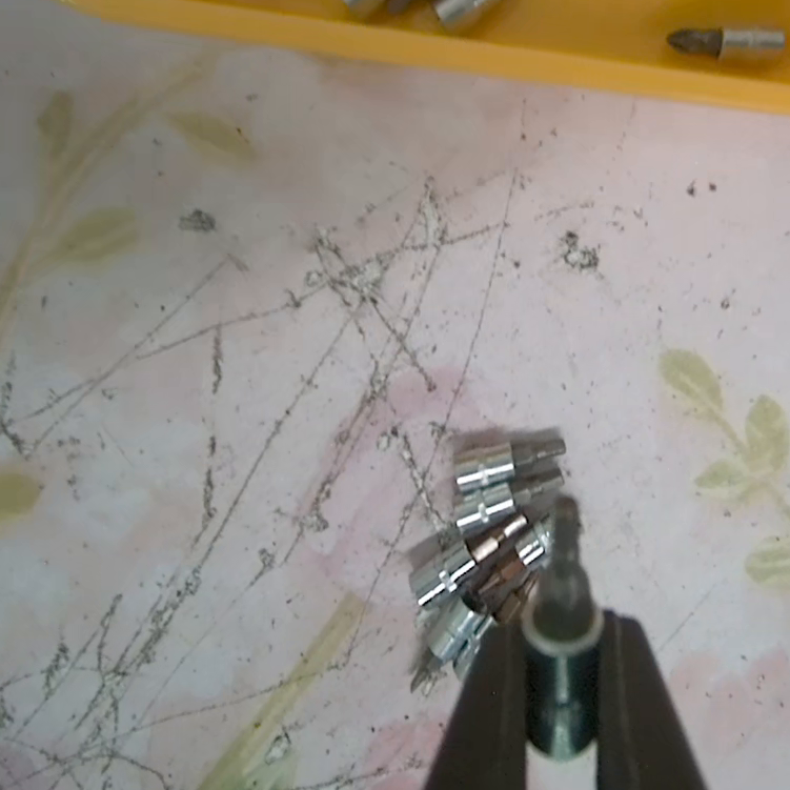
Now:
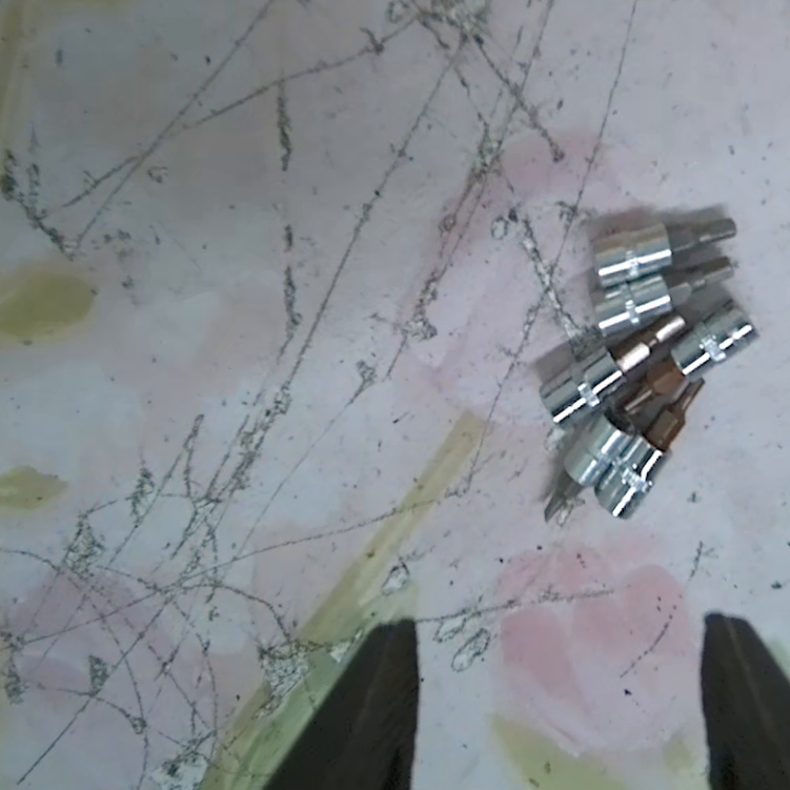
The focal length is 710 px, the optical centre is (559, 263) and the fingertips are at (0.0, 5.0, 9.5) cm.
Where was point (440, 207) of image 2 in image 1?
[337, 425]
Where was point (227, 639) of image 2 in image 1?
out of view
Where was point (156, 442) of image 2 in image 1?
[76, 619]
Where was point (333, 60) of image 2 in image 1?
[261, 311]
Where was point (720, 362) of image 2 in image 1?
[555, 553]
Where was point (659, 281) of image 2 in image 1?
[505, 488]
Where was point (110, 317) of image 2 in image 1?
[53, 508]
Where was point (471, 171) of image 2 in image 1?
[363, 397]
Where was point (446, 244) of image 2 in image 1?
[340, 454]
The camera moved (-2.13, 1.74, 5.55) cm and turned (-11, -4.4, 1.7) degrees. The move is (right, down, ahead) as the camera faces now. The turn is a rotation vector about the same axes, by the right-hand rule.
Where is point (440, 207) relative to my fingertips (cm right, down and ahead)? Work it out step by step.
In image 1: (337, 425)
Lens distortion: small, but non-square pixels can throw off triangulation
Depth: about 16.7 cm
Right of the camera = (x - centre x) * depth / focal length = (440 - 559) * 16.7 / 710 = -2.8 cm
Down from the camera = (y - centre y) * depth / focal length = (207 - 263) * 16.7 / 710 = -1.3 cm
From the fingertips = (right, down, depth) - fingertips = (-2.8, -1.3, 16.7) - (0.0, 5.0, 9.5) = (-2.8, -6.3, 7.2) cm
Between the fingers? no
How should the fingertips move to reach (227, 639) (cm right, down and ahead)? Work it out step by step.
In image 1: out of view, so can't triangulate
Depth: about 19.9 cm
Right of the camera: about -9.3 cm
Down from the camera: about 9.9 cm
From the fingertips = (right, down, depth) - fingertips = (-9.3, 9.9, 19.9) - (0.0, 5.0, 9.5) = (-9.3, 4.9, 10.4) cm
Between the fingers? no
